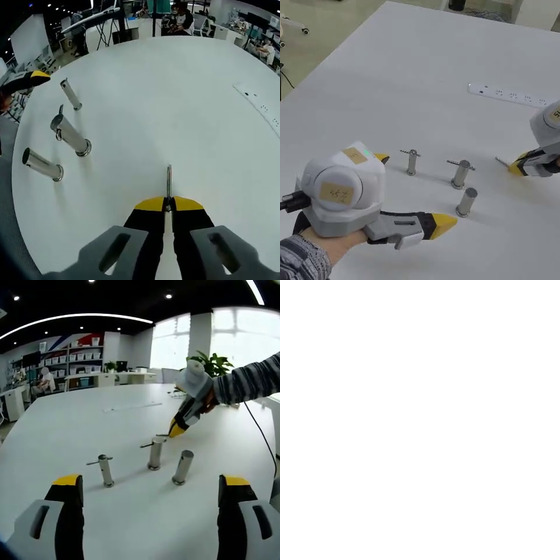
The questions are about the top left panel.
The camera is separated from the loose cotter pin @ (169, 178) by 5.1 inches.
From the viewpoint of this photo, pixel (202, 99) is 7.4 inches away.
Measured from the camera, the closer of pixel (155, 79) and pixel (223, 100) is pixel (223, 100).
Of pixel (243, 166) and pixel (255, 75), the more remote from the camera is pixel (255, 75).
